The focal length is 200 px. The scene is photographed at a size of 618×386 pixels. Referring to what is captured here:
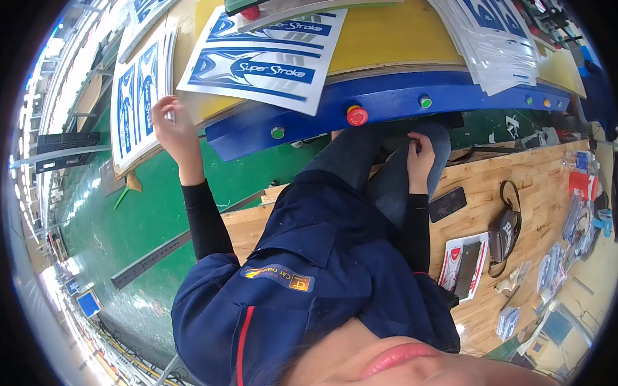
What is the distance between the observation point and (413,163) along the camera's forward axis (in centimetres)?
41.8

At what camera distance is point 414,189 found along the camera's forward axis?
16.97 inches

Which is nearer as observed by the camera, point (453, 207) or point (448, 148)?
point (448, 148)

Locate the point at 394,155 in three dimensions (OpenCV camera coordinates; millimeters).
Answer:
(243, -108, 533)

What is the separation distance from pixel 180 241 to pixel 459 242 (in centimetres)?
95.5

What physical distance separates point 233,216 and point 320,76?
1.782 feet

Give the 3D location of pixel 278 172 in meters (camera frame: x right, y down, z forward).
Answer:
(-0.208, -0.139, 1.375)

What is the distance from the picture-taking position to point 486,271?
587mm

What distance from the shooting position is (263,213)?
65.7cm

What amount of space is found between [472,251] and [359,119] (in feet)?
2.224

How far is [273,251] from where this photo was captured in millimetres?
249

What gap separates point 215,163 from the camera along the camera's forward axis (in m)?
1.420

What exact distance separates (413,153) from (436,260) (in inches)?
18.16

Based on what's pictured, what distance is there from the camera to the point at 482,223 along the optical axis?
1.842 ft

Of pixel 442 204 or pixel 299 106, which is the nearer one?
pixel 299 106

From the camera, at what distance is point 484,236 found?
1.842 feet

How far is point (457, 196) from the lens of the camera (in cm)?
55.2

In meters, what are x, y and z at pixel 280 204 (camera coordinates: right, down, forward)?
(-0.068, 0.026, 0.476)

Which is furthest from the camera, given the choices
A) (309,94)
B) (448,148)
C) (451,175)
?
(451,175)

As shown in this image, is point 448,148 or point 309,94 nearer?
point 309,94

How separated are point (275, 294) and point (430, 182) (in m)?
0.449

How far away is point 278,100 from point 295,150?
103.0 centimetres

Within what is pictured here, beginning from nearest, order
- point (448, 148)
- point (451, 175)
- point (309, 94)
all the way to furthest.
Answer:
point (309, 94), point (448, 148), point (451, 175)
